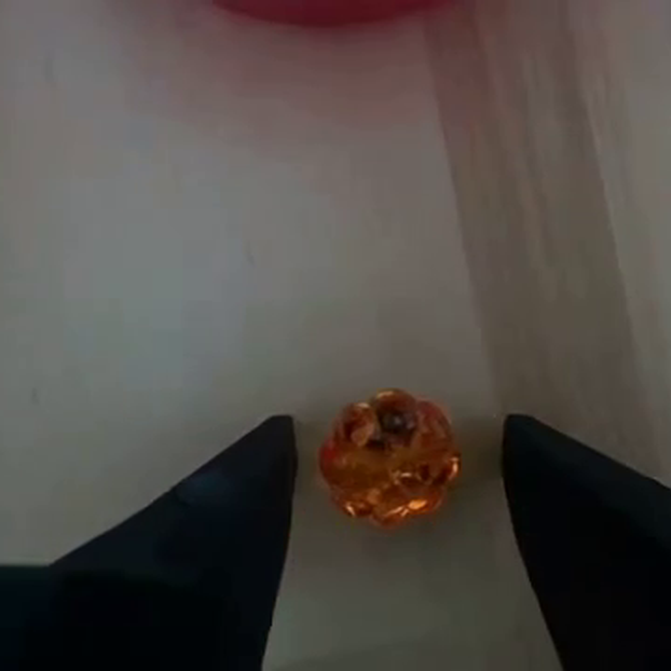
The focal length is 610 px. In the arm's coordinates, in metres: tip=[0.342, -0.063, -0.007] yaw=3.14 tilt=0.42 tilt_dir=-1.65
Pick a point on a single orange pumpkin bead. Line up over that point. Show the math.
Single orange pumpkin bead: at (386, 457)
Going straight down, the gripper lands at: (397, 440)
Offset right in the image ≈ -0.003 m
Offset up in the image ≈ -0.003 m
Image right, in the arm's axes = (cos(yaw), sin(yaw)) = (cos(3.14), sin(3.14)) = (-1.000, 0.002)
Image up, in the arm's axes = (-sin(yaw), cos(yaw)) = (-0.002, -1.000)
Move = offset right · image right + offset up · image up = -0.003 · (-1.000, 0.002) + (-0.003) · (-0.002, -1.000) = (0.003, 0.003) m
Target = tip + move = (0.342, -0.063) + (0.003, 0.003) = (0.345, -0.060) m
Length of the move = √(0.003² + 0.003²) = 0.004 m
Lined up already (within 0.02 m)? 0.004 < 0.02, so yes
